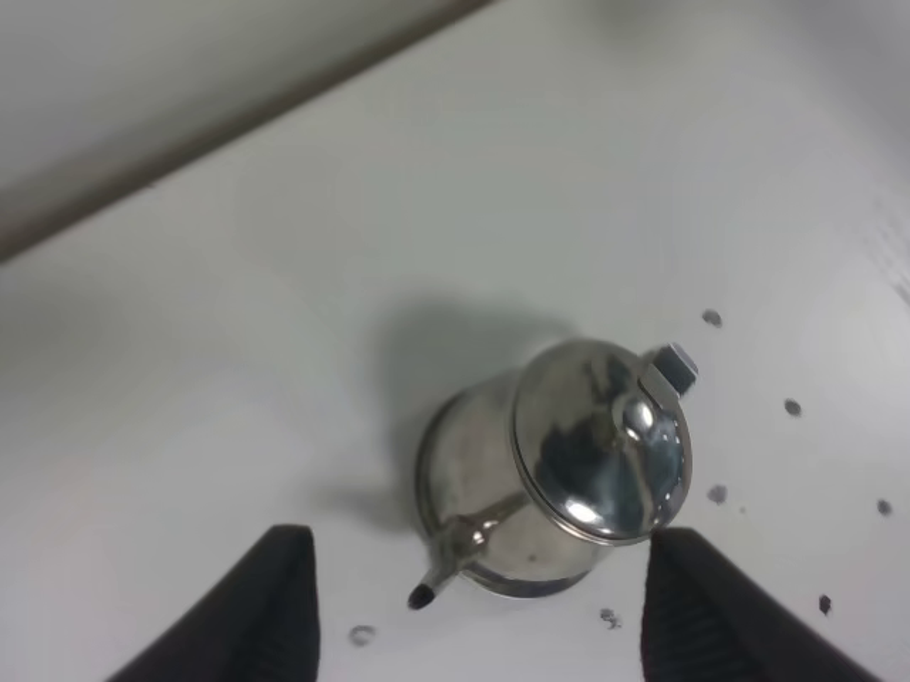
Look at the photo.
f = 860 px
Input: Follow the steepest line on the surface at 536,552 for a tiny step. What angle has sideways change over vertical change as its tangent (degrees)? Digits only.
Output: 8
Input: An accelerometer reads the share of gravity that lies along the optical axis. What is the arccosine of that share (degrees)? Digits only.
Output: 30
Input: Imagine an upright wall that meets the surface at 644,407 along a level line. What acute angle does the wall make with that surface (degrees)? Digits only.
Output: 76
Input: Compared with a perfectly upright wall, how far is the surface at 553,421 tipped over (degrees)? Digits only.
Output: 63
